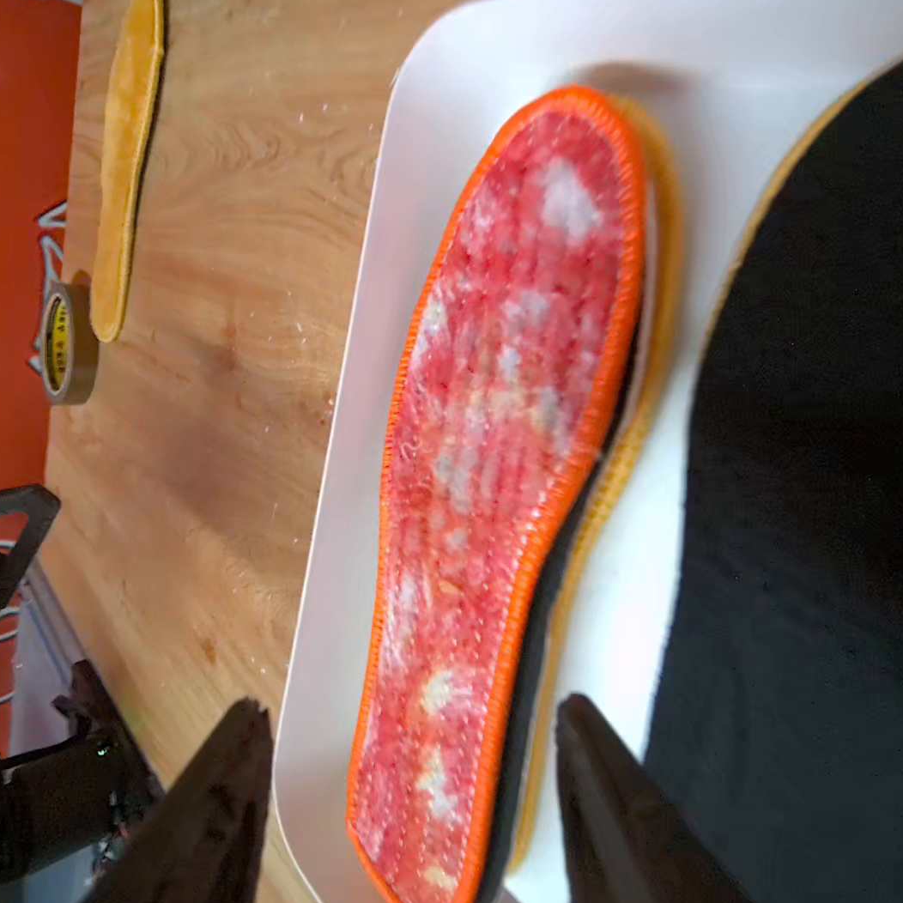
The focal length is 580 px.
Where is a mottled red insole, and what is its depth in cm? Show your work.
Position in the image: (526, 317)
Opposite edges: (370, 870), (592, 91)
Apparent span = sqrt((592 - 370)^2 + (870 - 91)^2) = 810 px
True span: about 24.3 cm
Distance = focal length * true span / apparent span = 580 * 24.3 / 810 = 17.4 cm
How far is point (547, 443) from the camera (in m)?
0.156
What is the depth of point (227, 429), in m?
0.330
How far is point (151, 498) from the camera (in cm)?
40.0
